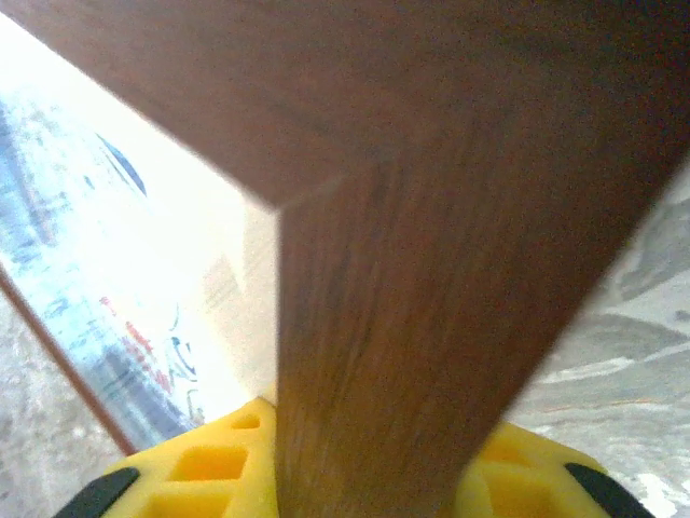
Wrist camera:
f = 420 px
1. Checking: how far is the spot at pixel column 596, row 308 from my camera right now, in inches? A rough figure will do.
4 inches from the camera.
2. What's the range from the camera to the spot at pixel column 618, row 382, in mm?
Somewhere near 112 millimetres.
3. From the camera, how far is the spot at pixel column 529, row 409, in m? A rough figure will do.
0.13 metres from the camera.
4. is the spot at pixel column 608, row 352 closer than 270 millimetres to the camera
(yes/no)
Yes
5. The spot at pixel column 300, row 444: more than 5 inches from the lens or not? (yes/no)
No
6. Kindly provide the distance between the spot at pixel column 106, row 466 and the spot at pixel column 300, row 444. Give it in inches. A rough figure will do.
That's roughly 16 inches.
